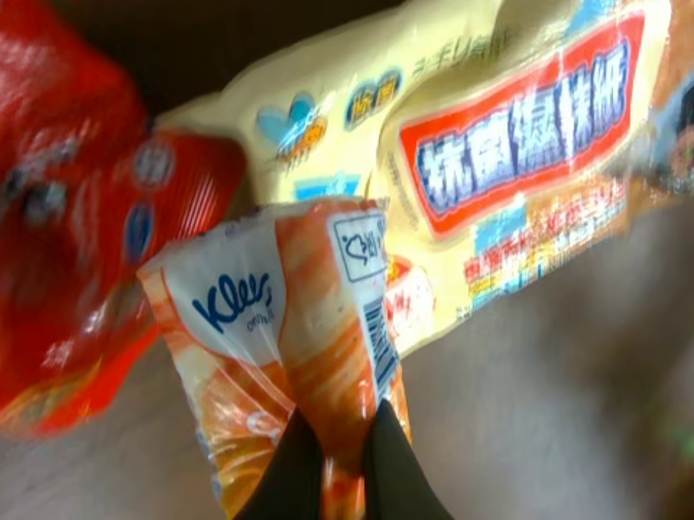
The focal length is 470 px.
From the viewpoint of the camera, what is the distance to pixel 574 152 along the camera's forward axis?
158 millimetres

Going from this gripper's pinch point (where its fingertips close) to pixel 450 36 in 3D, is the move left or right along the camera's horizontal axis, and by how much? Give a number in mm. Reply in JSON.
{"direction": "right", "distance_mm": 28}

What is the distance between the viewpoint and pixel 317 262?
0.076 m

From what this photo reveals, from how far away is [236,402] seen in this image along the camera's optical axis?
0.298ft

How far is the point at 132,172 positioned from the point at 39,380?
0.054 metres

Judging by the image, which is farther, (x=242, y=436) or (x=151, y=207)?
(x=151, y=207)

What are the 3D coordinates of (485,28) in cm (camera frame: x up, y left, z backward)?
(6.4, -3.8, -12.9)

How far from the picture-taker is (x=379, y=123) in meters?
0.127

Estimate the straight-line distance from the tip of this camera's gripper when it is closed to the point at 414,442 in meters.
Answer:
0.151

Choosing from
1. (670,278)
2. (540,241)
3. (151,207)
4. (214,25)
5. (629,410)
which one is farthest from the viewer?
(629,410)

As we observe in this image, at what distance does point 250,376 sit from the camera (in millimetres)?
88

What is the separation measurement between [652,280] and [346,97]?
217mm

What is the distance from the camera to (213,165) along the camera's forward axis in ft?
0.416

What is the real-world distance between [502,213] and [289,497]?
0.410ft

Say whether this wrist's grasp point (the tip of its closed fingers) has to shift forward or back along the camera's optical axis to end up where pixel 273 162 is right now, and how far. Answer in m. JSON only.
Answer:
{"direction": "forward", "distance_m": 0.022}

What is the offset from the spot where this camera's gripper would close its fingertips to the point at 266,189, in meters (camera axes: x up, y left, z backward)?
(0.052, 0.020, -0.026)

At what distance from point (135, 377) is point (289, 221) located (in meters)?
0.129

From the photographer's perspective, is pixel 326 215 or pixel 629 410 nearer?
pixel 326 215

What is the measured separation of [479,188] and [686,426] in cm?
27.9

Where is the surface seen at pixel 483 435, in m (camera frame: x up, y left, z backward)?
(-0.093, -0.072, -0.247)

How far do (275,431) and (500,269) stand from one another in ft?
0.371

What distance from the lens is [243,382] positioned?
8.9cm

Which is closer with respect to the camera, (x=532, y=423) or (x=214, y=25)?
(x=214, y=25)

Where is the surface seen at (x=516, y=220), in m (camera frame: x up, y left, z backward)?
(0.014, -0.059, -0.164)

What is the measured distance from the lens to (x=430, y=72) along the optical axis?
5.02 inches

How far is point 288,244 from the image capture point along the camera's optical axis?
0.076m

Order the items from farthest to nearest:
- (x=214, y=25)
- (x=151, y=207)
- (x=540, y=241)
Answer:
(x=540, y=241) > (x=214, y=25) > (x=151, y=207)
